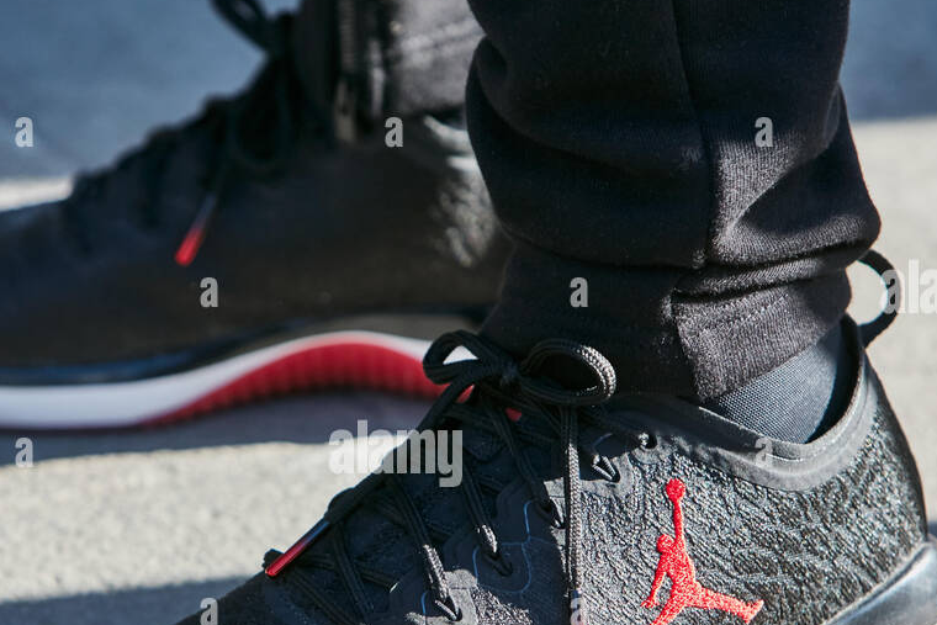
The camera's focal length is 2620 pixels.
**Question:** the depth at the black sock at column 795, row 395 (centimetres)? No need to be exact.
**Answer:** approximately 83 cm

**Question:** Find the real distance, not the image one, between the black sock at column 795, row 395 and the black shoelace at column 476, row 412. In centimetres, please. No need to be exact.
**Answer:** approximately 10 cm

